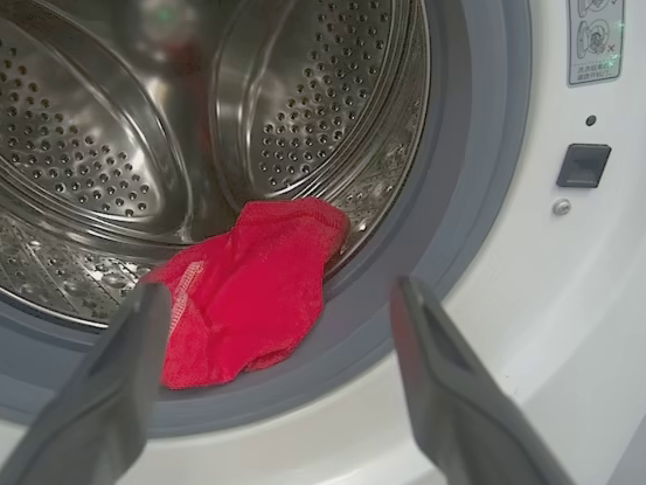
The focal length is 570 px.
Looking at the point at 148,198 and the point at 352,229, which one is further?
the point at 148,198

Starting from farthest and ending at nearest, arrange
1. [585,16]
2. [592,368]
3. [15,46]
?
[15,46], [592,368], [585,16]

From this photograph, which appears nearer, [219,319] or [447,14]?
[447,14]

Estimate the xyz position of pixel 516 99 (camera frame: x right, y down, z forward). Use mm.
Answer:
(84, -61, 251)

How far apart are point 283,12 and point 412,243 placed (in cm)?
33.9

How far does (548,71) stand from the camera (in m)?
0.251

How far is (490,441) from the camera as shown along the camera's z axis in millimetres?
71

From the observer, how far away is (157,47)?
54.4cm

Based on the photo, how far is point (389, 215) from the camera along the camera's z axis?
328mm

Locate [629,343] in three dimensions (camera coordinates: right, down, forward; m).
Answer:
(0.168, 0.055, 0.321)

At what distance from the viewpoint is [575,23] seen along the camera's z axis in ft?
0.794

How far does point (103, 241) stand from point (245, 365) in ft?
1.219

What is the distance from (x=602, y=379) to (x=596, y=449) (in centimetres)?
6.3

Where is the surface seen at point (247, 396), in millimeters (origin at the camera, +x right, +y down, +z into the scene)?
(-41, 85, 308)

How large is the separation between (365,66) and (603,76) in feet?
1.168

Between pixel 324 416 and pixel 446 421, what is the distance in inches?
10.38

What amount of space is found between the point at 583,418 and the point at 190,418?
23.0 centimetres

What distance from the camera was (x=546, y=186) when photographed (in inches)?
10.99

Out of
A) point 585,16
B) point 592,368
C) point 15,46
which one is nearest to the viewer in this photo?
point 585,16

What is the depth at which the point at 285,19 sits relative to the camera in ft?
1.787

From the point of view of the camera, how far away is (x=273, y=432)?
0.327 meters

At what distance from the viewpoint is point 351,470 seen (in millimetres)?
350

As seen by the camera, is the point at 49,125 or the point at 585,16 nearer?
the point at 585,16
